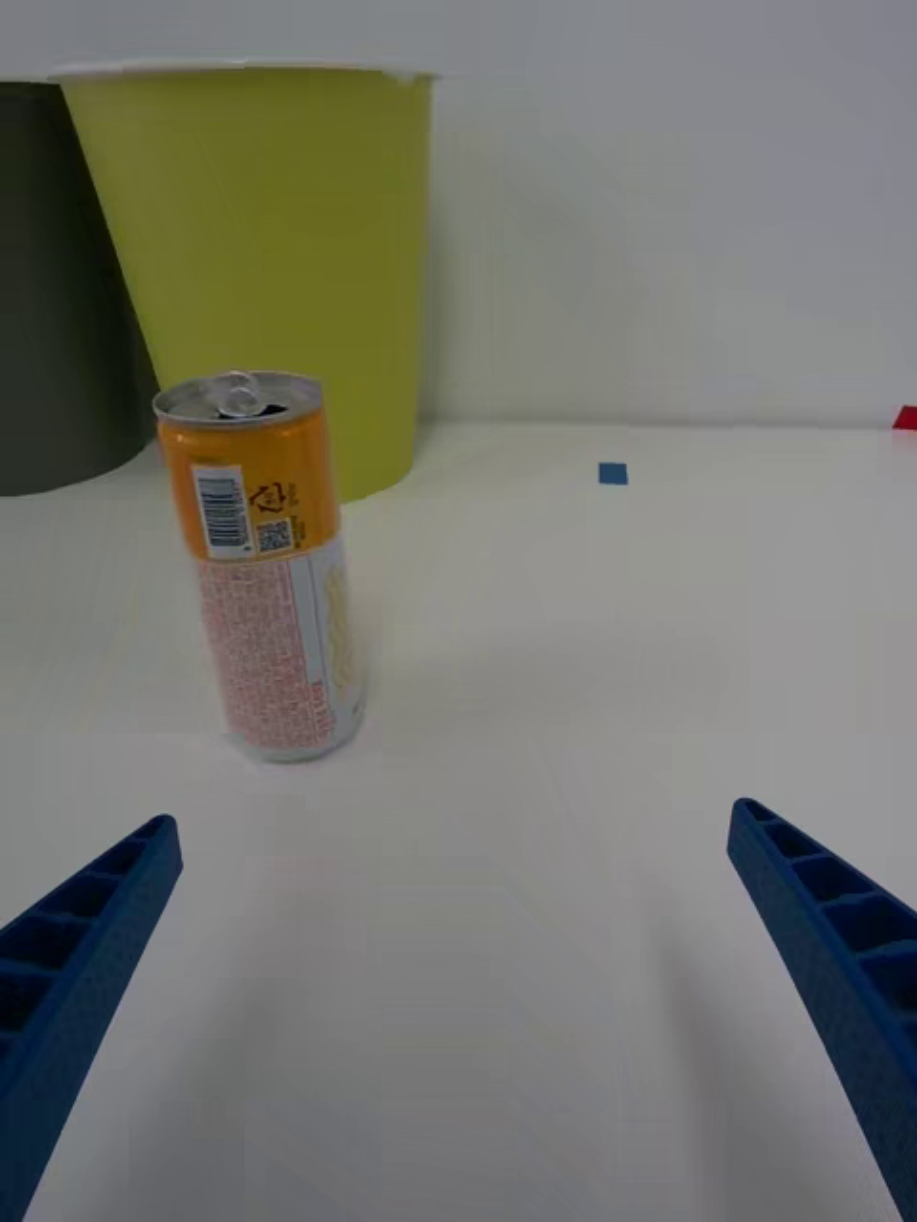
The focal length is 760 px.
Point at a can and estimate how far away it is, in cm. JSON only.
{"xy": [268, 566], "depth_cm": 23.3}
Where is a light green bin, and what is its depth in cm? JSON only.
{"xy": [256, 249], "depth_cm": 37.8}
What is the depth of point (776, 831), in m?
0.135
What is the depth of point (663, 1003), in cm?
20.2
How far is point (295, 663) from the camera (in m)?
0.254
